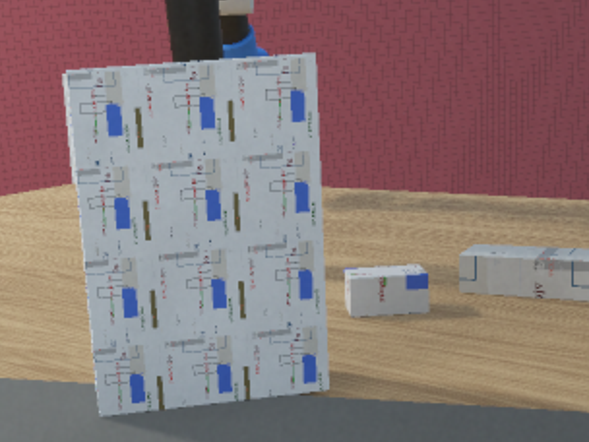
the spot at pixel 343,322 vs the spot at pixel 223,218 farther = spot at pixel 343,322
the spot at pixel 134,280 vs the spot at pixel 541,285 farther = spot at pixel 541,285
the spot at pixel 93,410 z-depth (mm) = 625
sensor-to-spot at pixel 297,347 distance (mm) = 636
